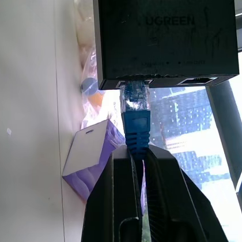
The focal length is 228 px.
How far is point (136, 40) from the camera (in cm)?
8.3
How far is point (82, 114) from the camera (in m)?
0.448
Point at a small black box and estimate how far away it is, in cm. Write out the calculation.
Position in the image: (164, 38)
Edge pixels: (96, 45), (237, 38)
Apparent size = sqrt((237 - 96)^2 + (45 - 38)^2) = 141 px
True size: about 5.3 cm
Depth = focal length * true size / apparent size = 228 * 5.3 / 141 = 8.6 cm
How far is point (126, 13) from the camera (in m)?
0.082
